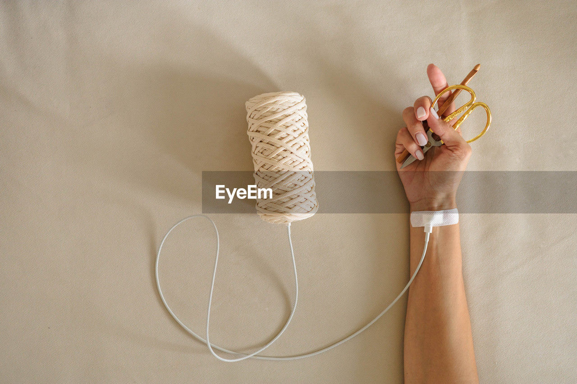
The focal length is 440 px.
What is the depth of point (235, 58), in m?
0.567
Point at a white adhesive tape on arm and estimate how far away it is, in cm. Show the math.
Location: (434, 218)
Edges: (411, 219), (458, 216)
Span in the image = sqrt((458 - 411)^2 + (219 - 216)^2) = 47 px
Real span ≈ 5.7 cm
Depth = focal length * real span / span in the image = 440 * 5.7 / 47 = 53.4 cm
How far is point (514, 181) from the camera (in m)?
0.563
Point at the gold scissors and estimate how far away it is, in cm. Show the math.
Location: (451, 116)
Edges: (401, 167), (475, 99)
Span in the image = sqrt((475 - 401)^2 + (167 - 99)^2) = 100 px
Real span ≈ 11.5 cm
Depth = focal length * real span / span in the image = 440 * 11.5 / 100 = 50.6 cm
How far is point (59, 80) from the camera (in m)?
0.565
